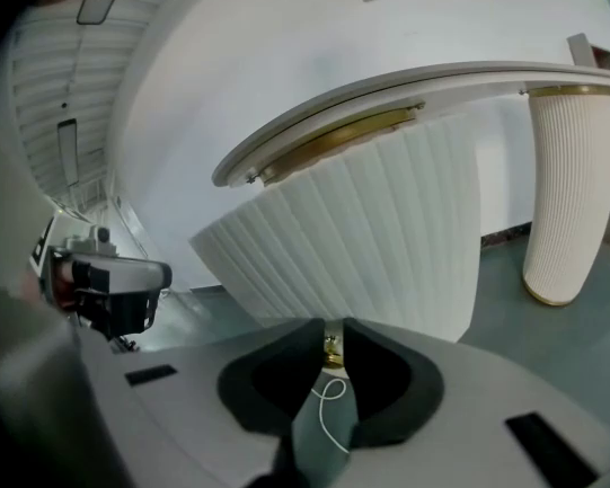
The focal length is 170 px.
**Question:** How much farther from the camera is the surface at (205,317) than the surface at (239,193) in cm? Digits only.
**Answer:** 65.0

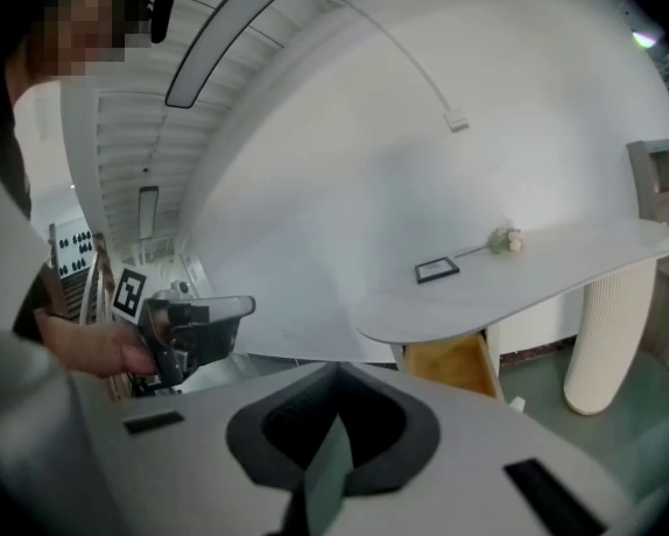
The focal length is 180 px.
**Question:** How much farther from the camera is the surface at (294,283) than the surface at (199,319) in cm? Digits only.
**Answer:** 119.8

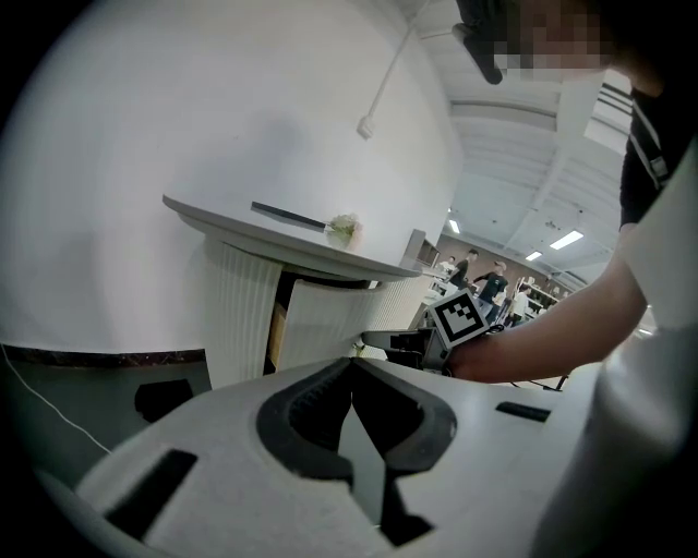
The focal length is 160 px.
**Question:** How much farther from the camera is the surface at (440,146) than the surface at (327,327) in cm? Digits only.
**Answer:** 111.3

